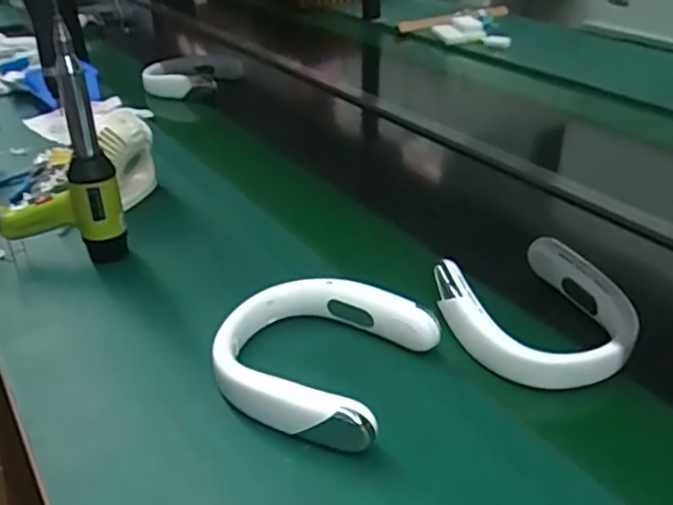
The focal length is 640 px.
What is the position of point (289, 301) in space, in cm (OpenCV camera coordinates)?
(-5.3, 5.5, 72.3)

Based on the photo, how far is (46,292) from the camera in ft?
2.70

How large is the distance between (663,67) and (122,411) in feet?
5.44

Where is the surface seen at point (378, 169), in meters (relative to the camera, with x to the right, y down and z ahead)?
(0.137, -0.269, 2.061)

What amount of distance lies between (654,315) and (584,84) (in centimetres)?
67.8

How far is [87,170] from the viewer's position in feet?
2.57

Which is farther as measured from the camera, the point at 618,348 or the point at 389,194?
the point at 389,194

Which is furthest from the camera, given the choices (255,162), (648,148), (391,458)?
(648,148)

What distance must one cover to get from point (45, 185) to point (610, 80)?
1486 mm

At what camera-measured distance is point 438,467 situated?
0.57 m

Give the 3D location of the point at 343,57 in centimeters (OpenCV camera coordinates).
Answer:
(2.3, -66.6, 218.0)

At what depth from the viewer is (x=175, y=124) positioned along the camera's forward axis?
4.717 ft

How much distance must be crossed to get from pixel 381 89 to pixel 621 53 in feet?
2.56

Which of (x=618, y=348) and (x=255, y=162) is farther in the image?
(x=255, y=162)

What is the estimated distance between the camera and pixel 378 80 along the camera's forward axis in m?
2.19

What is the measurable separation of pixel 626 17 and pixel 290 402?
5.481 feet

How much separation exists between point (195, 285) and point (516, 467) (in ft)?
1.94

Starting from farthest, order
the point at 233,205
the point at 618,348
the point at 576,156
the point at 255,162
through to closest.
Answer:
the point at 576,156 → the point at 255,162 → the point at 233,205 → the point at 618,348

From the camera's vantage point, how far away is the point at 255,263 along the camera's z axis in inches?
39.75

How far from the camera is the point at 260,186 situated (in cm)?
123.7

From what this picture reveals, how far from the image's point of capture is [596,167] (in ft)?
6.45

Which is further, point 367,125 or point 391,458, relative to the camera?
point 367,125

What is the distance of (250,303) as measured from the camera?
0.71m
